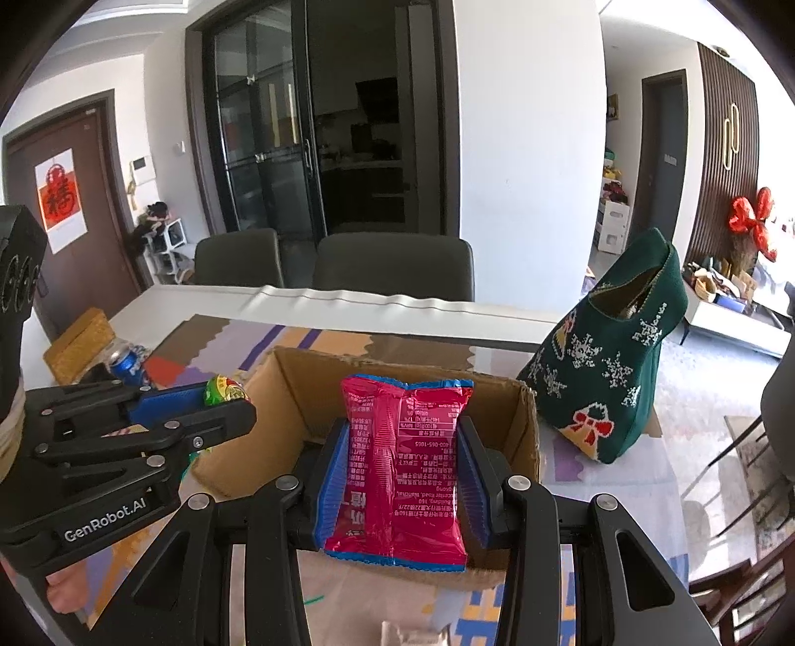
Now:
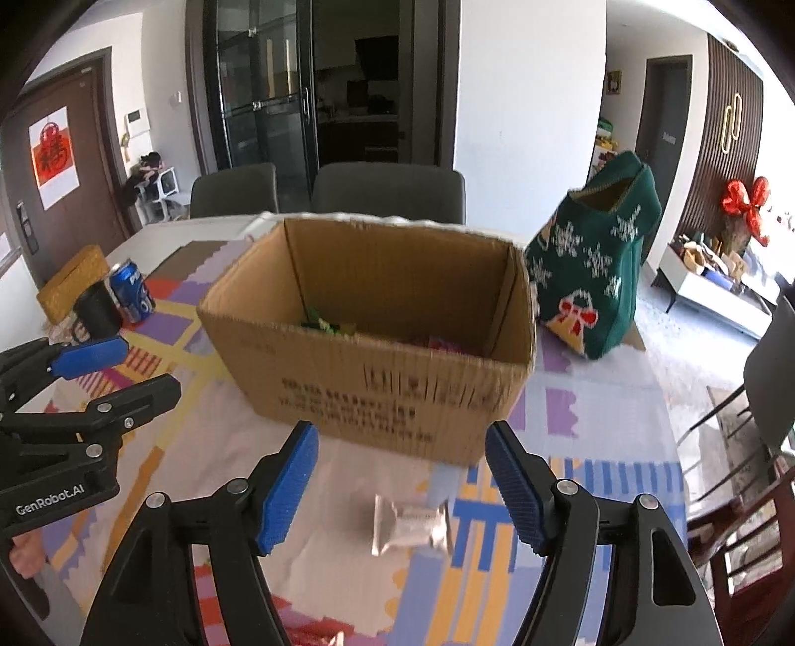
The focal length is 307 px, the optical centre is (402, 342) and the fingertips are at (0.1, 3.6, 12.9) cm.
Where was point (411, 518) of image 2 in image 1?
[415, 642]
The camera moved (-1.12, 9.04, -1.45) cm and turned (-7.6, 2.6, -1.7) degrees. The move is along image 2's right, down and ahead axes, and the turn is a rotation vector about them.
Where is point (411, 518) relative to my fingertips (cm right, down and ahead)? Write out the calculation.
In image 1: (415, 642)
Lens distortion: too large to triangulate
Depth ≈ 20.4 cm
Right of the camera ≈ 0.7 cm
Down from the camera ≈ 13.3 cm
From the fingertips = (right, down, depth) - fingertips = (0.7, 13.3, 20.4) - (0.1, 3.6, 12.9) = (0.6, 9.7, 7.5) cm
Between the fingers? no
